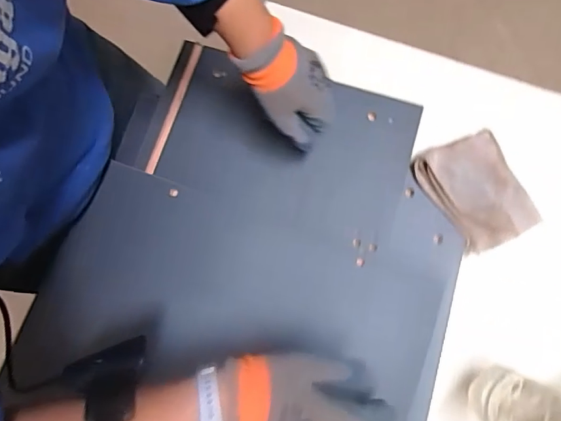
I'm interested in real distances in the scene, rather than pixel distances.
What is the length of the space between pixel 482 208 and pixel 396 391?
237 mm

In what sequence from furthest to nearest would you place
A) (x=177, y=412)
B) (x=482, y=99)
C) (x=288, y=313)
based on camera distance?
(x=482, y=99)
(x=288, y=313)
(x=177, y=412)

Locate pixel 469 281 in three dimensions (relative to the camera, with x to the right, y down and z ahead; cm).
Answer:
(27.5, 10.2, 65.5)

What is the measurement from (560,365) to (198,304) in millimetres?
483

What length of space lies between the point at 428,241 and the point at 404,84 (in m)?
0.25

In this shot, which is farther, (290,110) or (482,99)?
(482,99)

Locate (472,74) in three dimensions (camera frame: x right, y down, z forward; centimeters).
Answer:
(27.7, -19.5, 62.9)

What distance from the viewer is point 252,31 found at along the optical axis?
429 mm

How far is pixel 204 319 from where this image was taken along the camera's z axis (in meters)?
0.56

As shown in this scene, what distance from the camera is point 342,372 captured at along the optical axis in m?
0.41

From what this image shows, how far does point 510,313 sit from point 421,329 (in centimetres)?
19.7

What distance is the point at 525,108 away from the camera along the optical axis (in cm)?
62.2

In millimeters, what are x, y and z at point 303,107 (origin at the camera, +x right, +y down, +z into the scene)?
(25, -110, 478)

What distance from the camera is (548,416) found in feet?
1.44

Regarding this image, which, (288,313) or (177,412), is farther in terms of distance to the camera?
(288,313)

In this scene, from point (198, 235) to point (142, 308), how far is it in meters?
0.11

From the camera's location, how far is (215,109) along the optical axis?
1.954 feet

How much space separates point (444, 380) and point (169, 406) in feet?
1.33

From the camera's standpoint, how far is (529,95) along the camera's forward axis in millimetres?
616

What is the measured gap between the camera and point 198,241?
576 millimetres

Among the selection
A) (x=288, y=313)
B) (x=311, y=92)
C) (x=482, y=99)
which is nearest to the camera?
(x=311, y=92)

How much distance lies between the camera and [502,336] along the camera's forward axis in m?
0.64

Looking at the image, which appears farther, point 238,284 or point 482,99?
point 482,99
